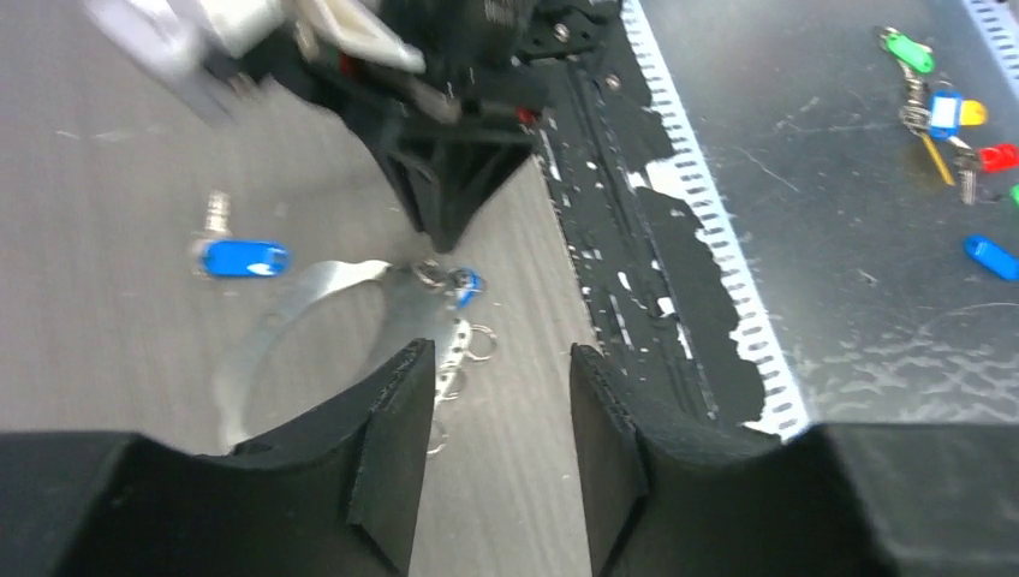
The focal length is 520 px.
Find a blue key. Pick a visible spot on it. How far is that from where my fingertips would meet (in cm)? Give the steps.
Where the fingertips would meet: at (500, 354), depth ≈ 14.9 cm
Blue key: at (231, 257), depth ≈ 31.3 cm
Ahead = object depth − fingertip depth = 31.3 − 14.9 = 16.4 cm
Right of the fingertips ≈ -16.6 cm
Down from the fingertips ≈ -3.8 cm
Total distance = √(ahead² + right² + down²) = √(16.4² + (-16.6)² + (-3.8)²) = 23.6 cm
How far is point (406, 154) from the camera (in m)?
0.19
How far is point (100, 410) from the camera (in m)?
0.28
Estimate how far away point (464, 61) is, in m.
0.18
